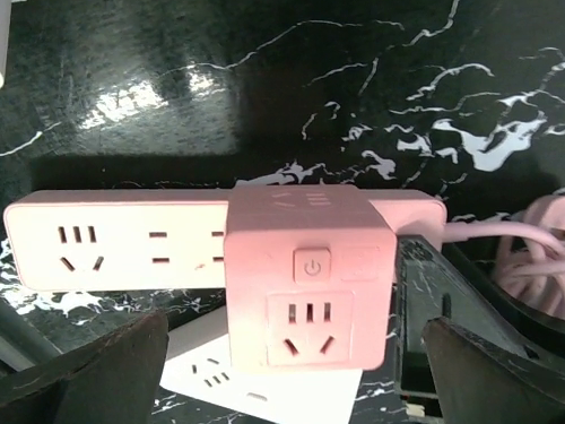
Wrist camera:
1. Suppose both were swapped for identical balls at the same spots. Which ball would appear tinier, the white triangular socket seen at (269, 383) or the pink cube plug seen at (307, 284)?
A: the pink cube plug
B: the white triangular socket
B
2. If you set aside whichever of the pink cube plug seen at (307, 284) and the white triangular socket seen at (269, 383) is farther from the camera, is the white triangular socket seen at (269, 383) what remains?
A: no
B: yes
A
